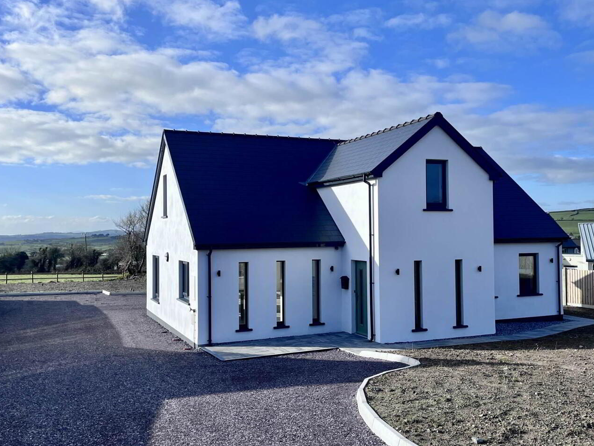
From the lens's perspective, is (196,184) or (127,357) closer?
(127,357)

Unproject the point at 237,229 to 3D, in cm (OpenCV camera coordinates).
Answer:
(-161, 17, 1418)

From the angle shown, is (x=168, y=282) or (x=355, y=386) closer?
(x=355, y=386)

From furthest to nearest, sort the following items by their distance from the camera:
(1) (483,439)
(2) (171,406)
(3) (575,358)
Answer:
(3) (575,358) → (2) (171,406) → (1) (483,439)

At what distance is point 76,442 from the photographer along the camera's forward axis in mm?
7076

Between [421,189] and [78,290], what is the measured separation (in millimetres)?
21996

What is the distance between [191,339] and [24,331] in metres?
6.33

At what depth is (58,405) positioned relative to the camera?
29.1ft

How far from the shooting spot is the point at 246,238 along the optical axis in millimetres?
13914

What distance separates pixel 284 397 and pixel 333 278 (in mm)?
6424

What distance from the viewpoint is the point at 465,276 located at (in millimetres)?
14489

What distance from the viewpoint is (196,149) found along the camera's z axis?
16397mm

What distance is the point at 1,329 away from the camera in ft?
56.2

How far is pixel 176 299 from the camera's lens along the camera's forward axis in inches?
611

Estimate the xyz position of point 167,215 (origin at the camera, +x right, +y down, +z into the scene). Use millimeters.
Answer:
(-4175, -251, 17125)

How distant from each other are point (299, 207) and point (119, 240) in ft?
96.3

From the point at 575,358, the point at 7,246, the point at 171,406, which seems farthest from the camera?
the point at 7,246

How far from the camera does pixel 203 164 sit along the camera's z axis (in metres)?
16.0

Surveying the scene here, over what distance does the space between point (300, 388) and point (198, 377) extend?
2288 mm

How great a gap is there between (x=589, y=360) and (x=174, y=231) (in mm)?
11573

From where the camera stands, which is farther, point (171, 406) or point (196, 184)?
point (196, 184)

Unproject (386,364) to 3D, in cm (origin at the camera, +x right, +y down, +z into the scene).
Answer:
(192, 304, 1123)

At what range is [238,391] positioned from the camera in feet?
30.8
